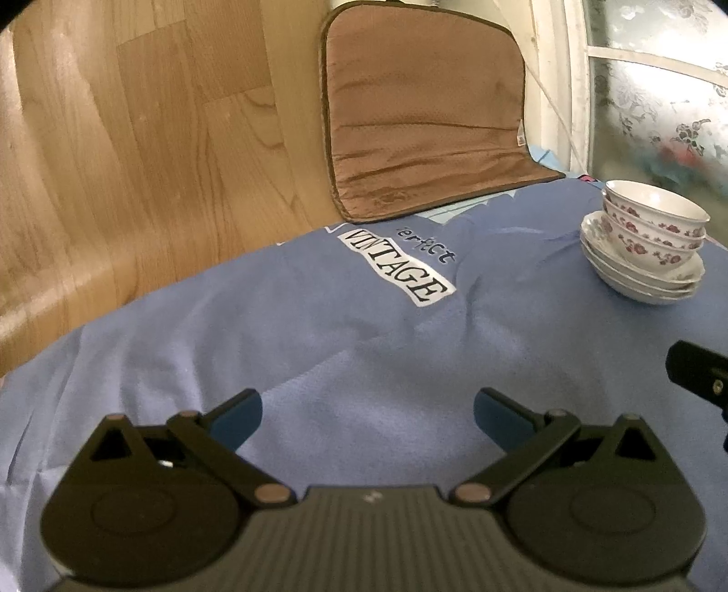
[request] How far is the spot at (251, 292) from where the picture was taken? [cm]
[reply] 29.0 cm
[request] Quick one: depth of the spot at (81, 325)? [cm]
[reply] 29.6 cm
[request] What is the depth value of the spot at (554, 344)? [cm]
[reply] 18.5 cm
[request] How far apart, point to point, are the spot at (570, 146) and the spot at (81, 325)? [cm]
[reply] 86.4 cm
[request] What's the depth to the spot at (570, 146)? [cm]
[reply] 54.1 cm
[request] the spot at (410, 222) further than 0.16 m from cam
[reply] yes
